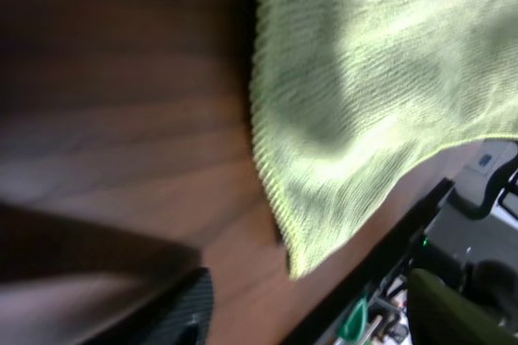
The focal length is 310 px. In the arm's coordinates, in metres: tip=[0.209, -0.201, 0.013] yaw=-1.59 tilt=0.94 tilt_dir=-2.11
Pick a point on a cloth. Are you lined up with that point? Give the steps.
Cloth: at (382, 105)
Where the gripper would land if lowered straight down: (241, 230)
Error right in the image ≈ 0.064 m
Error up in the image ≈ 0.022 m
Image right, in the arm's axes = (cos(yaw), sin(yaw)) = (cos(-1.59), sin(-1.59)) = (-0.019, -1.000)
Image up, in the arm's axes = (-sin(yaw), cos(yaw)) = (1.000, -0.019)
Move = error right * image right + error up * image up = 0.064 * (-0.019, -1.000) + 0.022 * (1.000, -0.019) = (0.021, -0.064) m
Goal = tip + move = (0.209, -0.201) + (0.021, -0.064) = (0.230, -0.265) m
Length of the move = sqrt(0.021^2 + (-0.064)^2) = 0.067 m
Lined up (within 0.02 m)? 0.067 >= 0.02, so no
